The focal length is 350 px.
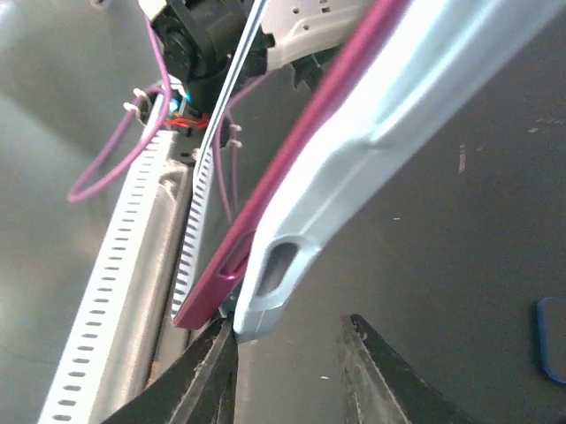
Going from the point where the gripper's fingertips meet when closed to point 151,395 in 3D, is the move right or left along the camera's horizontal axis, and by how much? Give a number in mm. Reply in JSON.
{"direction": "left", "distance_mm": 24}

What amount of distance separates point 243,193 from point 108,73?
0.995 ft

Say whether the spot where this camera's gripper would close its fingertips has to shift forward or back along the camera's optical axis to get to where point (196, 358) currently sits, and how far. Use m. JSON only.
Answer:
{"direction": "back", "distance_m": 0.025}

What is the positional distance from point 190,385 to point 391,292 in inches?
11.55

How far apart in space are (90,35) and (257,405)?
59.6 centimetres

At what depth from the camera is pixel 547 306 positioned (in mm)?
304

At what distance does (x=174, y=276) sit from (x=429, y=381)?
0.249 m

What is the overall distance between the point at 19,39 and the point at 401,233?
2.179ft

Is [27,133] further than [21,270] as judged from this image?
Yes

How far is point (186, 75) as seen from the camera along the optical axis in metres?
0.347

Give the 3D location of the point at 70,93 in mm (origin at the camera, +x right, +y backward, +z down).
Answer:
(-299, -489, -171)

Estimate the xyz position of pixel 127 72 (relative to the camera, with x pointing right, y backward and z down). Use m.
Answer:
(-0.222, -0.502, -0.205)

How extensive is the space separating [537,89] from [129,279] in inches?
21.42

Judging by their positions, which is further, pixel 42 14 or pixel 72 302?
pixel 42 14

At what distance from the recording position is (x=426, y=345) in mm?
300

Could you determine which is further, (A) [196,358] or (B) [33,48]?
(B) [33,48]

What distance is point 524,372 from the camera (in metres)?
0.285

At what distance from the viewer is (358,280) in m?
0.333

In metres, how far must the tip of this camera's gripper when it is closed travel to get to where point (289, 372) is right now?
0.227

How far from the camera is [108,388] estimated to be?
0.297 m

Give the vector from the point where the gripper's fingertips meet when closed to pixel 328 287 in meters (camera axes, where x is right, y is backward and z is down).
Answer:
(0.044, -0.236, 0.038)

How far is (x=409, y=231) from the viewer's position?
355 millimetres

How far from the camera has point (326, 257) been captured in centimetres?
34.7

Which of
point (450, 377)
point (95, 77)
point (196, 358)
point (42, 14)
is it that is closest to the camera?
point (196, 358)

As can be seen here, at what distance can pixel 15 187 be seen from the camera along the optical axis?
0.411m

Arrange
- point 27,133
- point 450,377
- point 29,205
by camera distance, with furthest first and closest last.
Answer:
point 27,133 > point 29,205 > point 450,377

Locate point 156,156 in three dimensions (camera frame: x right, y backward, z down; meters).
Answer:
(-0.149, -0.419, -0.068)
